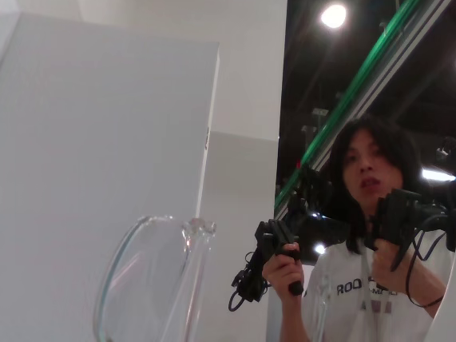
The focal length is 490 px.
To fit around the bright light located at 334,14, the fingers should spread 0.2m.
